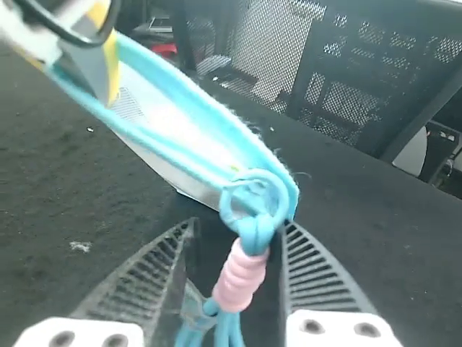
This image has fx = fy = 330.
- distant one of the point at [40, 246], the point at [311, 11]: the point at [311, 11]
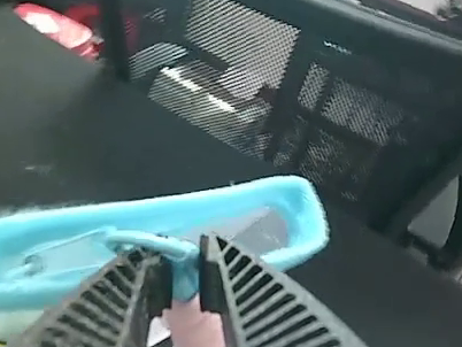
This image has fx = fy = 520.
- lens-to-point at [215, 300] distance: 12 centimeters
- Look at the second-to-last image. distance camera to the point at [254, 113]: 47 centimeters
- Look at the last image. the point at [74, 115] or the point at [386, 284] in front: the point at [386, 284]
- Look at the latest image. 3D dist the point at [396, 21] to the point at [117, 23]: 31 centimeters
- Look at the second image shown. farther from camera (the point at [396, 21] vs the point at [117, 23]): the point at [117, 23]
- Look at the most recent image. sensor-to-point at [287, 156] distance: 57 centimeters
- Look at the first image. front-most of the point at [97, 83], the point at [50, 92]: the point at [97, 83]
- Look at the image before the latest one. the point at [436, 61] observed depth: 38 centimeters
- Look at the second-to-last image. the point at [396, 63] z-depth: 41 centimeters
